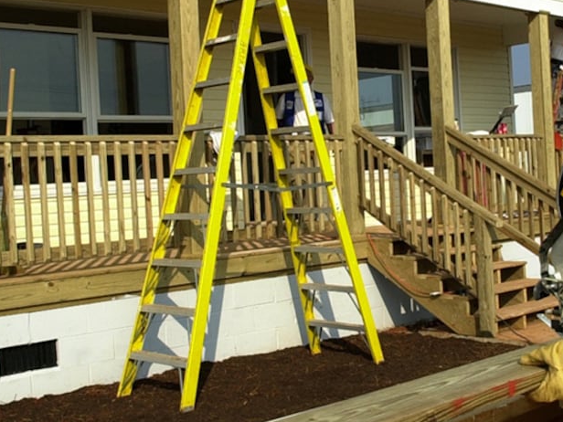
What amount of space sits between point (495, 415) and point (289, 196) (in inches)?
193

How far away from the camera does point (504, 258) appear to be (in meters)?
10.4

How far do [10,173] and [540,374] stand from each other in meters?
4.93

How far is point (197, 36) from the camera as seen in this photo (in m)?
7.64

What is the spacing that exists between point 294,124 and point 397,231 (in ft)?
5.47

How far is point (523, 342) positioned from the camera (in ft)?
25.4

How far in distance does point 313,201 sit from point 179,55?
1987mm

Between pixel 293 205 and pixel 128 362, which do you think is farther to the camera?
pixel 293 205

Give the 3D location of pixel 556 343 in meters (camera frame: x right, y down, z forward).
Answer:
(0.84, 0.41, 2.69)

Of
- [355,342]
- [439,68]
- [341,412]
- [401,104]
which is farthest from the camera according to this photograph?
[401,104]

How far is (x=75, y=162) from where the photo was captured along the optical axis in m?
6.90

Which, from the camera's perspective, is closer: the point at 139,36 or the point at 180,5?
the point at 180,5

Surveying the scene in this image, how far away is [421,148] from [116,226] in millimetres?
5455

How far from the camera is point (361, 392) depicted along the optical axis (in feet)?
21.6

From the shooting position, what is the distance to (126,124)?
9.58m

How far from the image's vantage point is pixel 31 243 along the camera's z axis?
6.85 m

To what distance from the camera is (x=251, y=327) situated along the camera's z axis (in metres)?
8.08

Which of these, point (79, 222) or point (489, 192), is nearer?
point (79, 222)

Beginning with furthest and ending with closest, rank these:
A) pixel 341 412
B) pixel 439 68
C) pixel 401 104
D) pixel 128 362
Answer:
pixel 401 104, pixel 439 68, pixel 128 362, pixel 341 412

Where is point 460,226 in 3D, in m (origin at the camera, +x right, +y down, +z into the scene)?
(1.69, 0.14, 8.28)

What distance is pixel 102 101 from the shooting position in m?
9.39

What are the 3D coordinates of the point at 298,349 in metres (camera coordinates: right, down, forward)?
(0.17, 1.26, 8.25)

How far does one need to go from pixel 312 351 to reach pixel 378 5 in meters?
5.43
